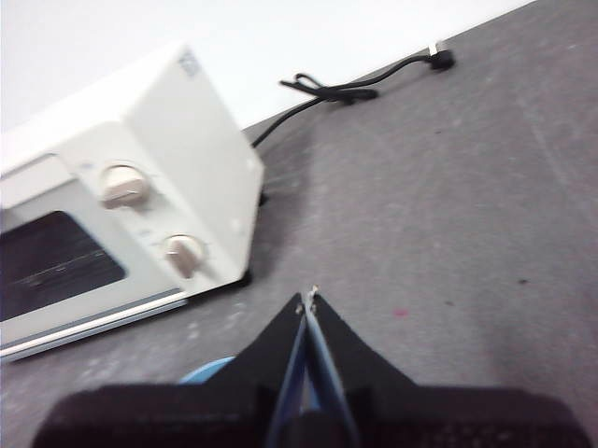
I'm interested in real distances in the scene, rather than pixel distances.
[INFO] line length point column 31, row 410 to point column 124, row 56: 54.7 cm
[INFO] distance from camera to point column 568, row 349: 25.2 cm
[INFO] depth reading for point column 248, row 341: 36.9 cm
